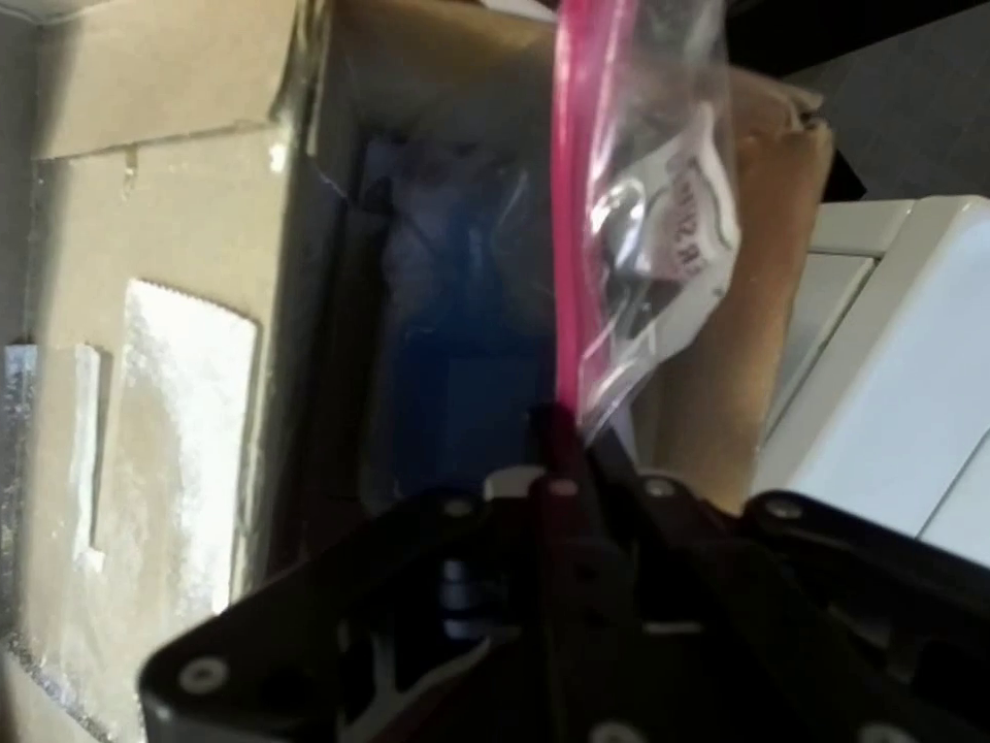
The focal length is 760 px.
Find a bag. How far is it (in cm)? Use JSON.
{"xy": [658, 227], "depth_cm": 14.5}
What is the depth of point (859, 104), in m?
1.23
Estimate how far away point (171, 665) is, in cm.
8.7
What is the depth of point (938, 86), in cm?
123.4
